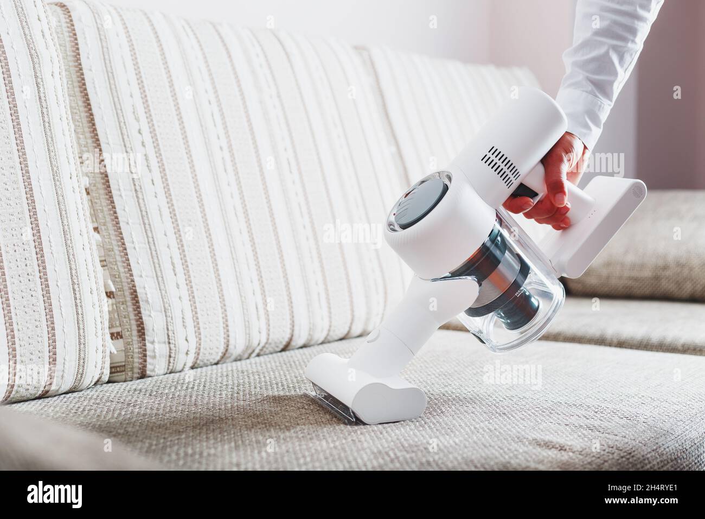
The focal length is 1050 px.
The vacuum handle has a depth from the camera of 1.27 m.
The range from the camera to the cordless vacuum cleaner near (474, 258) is 1.17 m.
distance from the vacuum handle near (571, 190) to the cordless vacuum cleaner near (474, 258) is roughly 0.19 m
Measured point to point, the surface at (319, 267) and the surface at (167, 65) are 0.37 m apart.
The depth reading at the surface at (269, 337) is 1.50 m.
